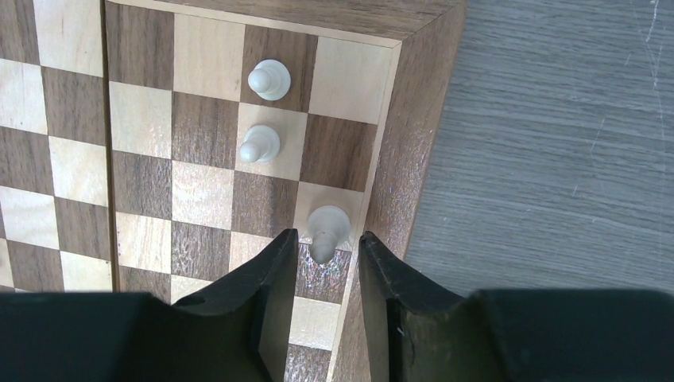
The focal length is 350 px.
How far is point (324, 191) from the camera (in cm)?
15.7
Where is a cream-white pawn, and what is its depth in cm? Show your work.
Location: (328, 224)
Edges: (310, 235), (349, 232)
Apparent size = sqrt((349 - 310)^2 + (235 - 232)^2) = 39 px
Physical size: about 1.8 cm
Depth = focal length * physical size / apparent size = 350 * 1.8 / 39 = 16.2 cm
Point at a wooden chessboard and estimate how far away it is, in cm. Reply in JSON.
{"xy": [139, 208], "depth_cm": 16.6}
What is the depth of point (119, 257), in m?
0.18
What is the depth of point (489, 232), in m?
0.18
